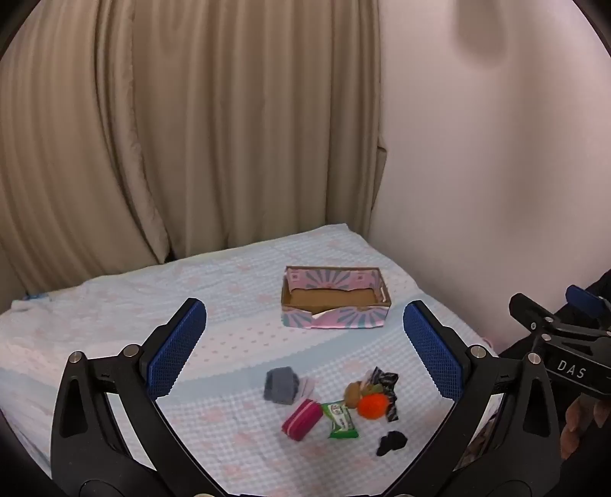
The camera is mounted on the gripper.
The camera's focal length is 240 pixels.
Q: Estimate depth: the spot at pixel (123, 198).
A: Its depth is about 70.6 cm.
